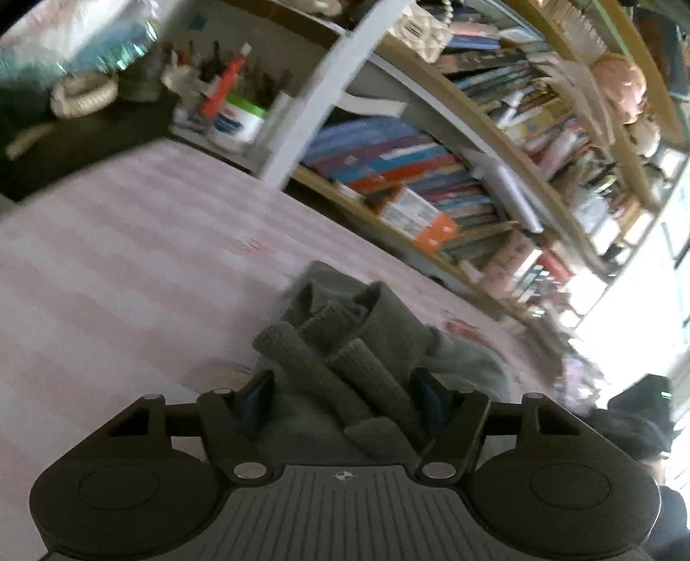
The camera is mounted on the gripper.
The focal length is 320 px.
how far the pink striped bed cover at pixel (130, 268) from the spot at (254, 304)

10.3 centimetres.

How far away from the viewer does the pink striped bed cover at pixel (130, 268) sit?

19.0 centimetres.

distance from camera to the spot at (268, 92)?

57.4 centimetres.

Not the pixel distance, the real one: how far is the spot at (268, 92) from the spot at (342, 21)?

23.9 centimetres.

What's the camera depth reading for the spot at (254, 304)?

24.9 centimetres.

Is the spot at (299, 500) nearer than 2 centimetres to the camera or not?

No.

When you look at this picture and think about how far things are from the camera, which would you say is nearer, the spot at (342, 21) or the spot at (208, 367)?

The spot at (208, 367).

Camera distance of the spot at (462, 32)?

42.1 centimetres.

